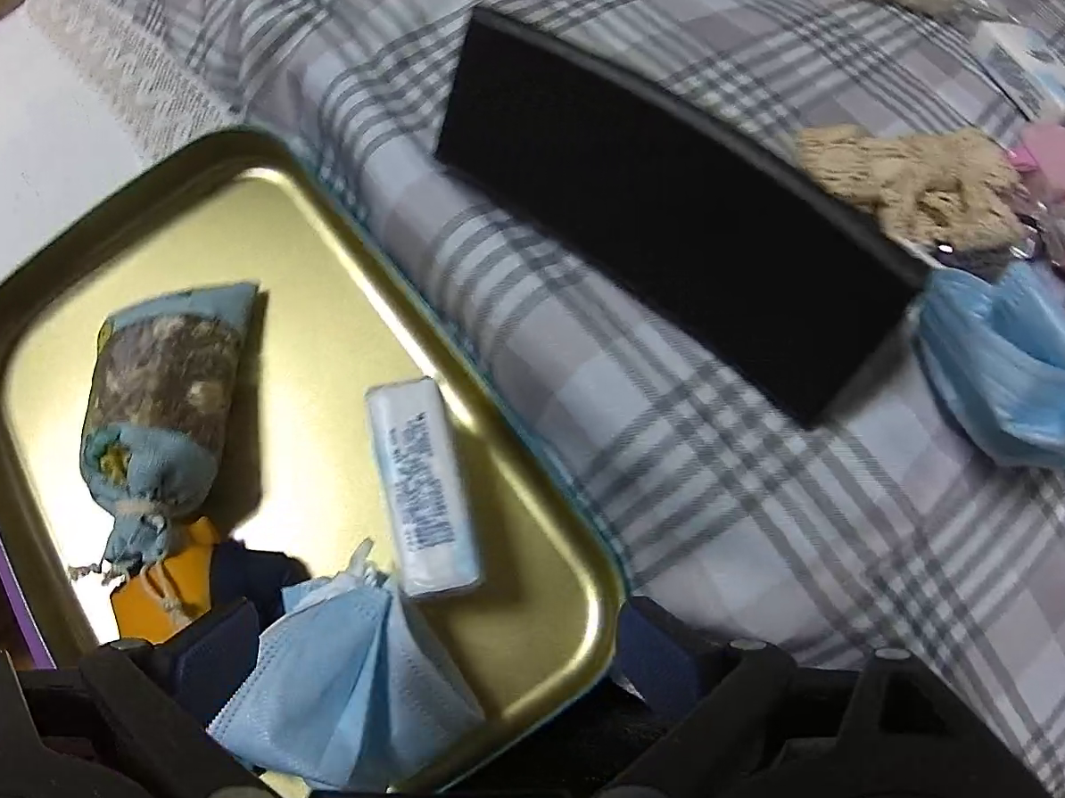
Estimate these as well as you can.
Q: Using column numbers that increase to the right, is the column of the small packet at x=424, y=488 the bigger number compared with the drawstring pouch?
A: yes
Q: Scrolling through this picture from its lower end, which of the small packet at x=424, y=488 or the folded face mask do you come across first?
A: the folded face mask
Q: One person says the small packet at x=424, y=488 is left of the drawstring pouch in the camera view; another says right. Which word did the mistaken person use: left or right?
A: left
Q: With pixel x increasing to the right, is the folded face mask's x-coordinate minus the image centre's x positive or negative?
A: negative
Q: If the robot kept only the right half of the image, would the folded face mask still be visible?
A: no
Q: Scanning the photo bottom row first and moving up, which gets encountered earlier, the folded face mask or the small packet at x=424, y=488?
A: the folded face mask
